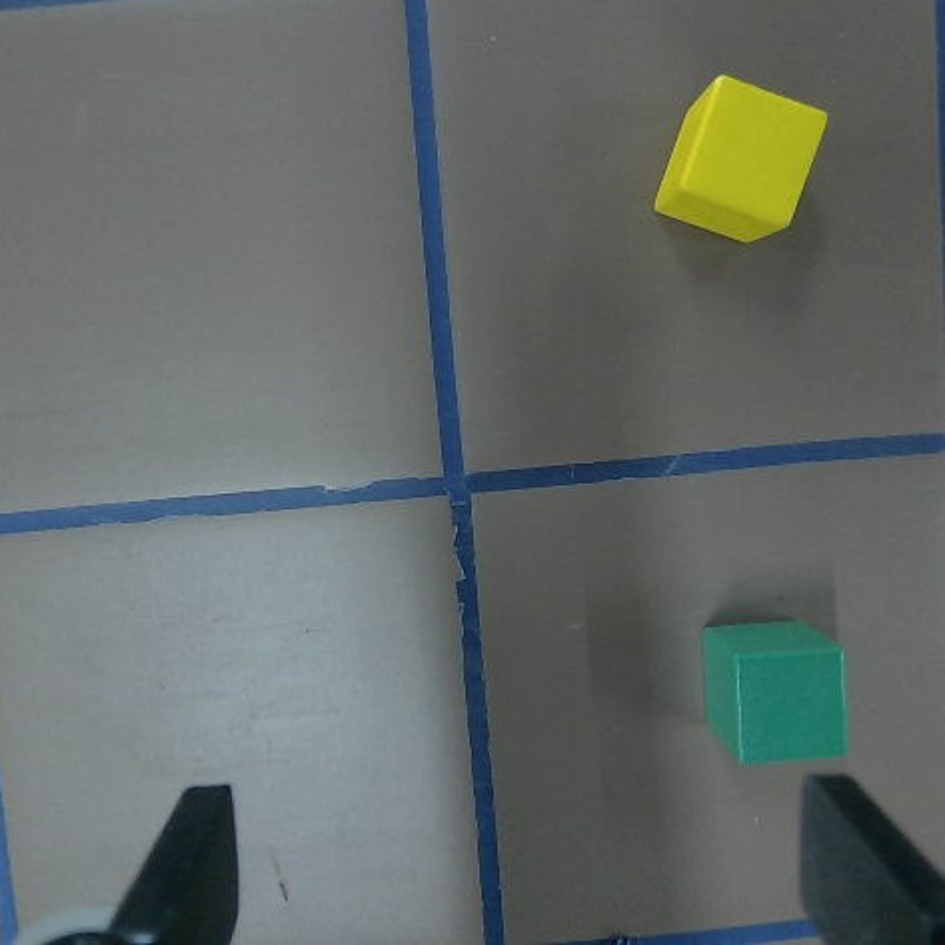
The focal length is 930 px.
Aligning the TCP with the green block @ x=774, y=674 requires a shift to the right.
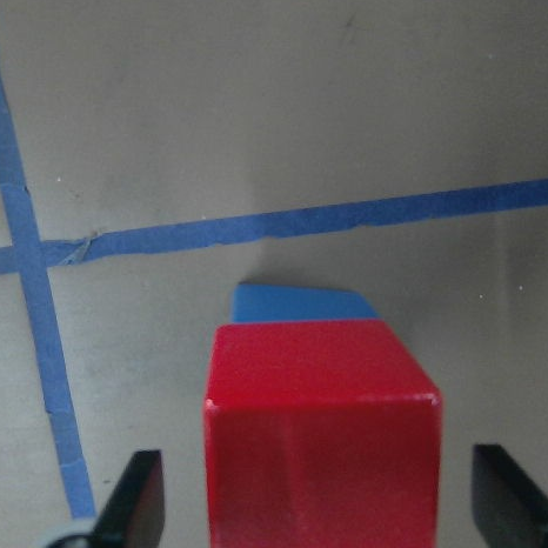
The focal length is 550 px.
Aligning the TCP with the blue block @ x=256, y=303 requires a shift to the left.
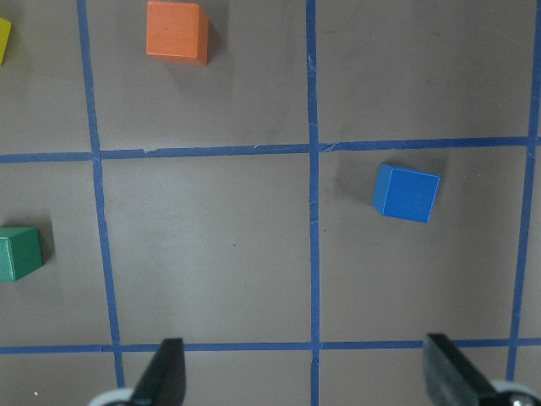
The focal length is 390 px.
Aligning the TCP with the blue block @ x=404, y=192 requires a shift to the right.
